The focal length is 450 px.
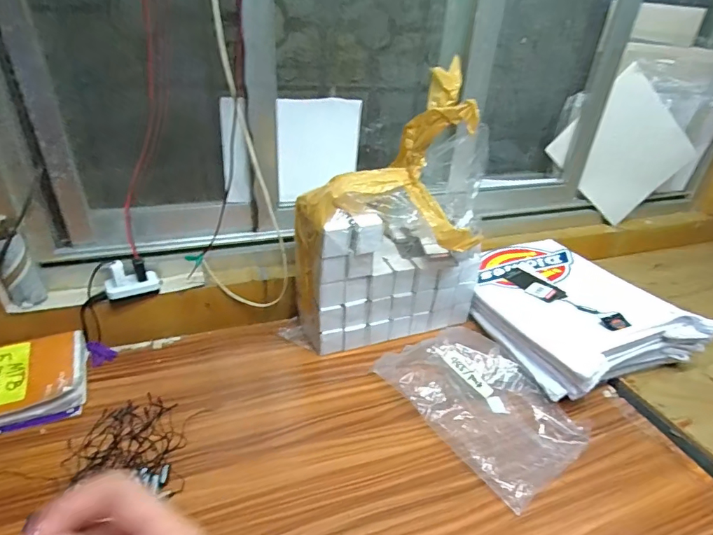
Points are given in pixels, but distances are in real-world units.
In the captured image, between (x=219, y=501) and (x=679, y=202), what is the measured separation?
1280mm

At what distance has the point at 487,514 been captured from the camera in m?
0.482

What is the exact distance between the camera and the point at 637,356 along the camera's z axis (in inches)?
26.31

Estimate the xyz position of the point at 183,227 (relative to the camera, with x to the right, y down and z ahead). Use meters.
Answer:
(-0.300, -0.066, 0.809)

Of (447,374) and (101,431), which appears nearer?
(101,431)

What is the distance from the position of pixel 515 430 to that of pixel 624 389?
21.3cm

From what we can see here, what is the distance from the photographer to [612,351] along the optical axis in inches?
24.91

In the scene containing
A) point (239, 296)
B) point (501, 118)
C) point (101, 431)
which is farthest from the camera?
point (501, 118)

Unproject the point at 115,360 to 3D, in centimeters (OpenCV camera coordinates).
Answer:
(-35.6, 14.1, 66.9)

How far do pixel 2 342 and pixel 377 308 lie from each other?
55.6 centimetres

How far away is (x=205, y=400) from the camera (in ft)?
2.023

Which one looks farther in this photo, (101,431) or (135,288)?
(135,288)

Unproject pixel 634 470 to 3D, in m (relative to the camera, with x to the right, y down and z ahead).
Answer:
(0.348, 0.256, 0.540)

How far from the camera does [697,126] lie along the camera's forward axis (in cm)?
105.0

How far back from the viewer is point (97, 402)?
600mm

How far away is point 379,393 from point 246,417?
0.611ft

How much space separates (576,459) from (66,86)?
2.759 ft

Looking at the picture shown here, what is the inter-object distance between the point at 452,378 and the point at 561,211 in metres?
0.586

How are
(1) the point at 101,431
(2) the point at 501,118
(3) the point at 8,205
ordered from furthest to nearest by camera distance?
(2) the point at 501,118 → (3) the point at 8,205 → (1) the point at 101,431

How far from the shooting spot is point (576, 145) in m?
0.982

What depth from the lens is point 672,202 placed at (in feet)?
3.864

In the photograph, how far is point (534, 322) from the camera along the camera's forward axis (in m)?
0.701

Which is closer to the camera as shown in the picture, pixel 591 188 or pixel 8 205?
pixel 8 205
